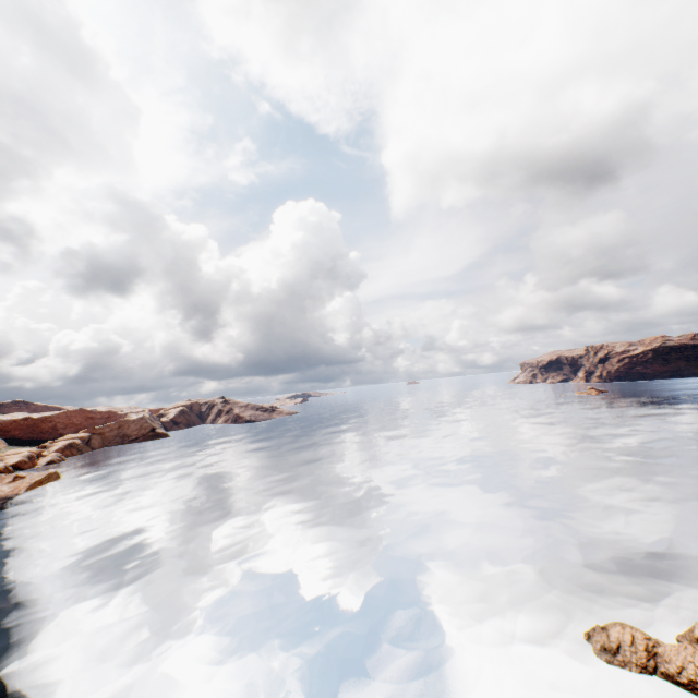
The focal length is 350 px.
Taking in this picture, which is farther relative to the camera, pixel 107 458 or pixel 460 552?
pixel 107 458

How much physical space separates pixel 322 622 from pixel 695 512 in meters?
27.0

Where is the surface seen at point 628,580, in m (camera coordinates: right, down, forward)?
(14.57, 12.07, 18.17)

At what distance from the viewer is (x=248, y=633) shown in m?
17.3

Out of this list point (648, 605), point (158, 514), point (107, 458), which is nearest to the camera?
point (648, 605)

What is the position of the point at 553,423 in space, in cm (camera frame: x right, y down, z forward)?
(3713, 1357, 6338)

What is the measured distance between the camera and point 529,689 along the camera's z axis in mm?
12750

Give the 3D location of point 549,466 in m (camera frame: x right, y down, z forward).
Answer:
(22.27, 13.05, 38.84)

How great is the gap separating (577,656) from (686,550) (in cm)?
1221

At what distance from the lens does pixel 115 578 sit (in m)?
24.1

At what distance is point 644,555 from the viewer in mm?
20188

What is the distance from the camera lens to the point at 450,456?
157ft

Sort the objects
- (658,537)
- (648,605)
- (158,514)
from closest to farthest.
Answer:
(648,605) → (658,537) → (158,514)

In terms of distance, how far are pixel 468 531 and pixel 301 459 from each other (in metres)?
34.7

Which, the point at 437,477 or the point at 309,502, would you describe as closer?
the point at 309,502

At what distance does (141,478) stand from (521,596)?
5588 cm

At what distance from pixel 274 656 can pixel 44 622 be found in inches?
587

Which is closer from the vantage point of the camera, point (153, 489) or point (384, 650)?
point (384, 650)

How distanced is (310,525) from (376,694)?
1711cm

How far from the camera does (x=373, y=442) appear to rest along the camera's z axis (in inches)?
2520

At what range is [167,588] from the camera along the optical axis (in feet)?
72.7

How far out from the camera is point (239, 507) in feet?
118

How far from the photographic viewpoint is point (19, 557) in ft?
96.4
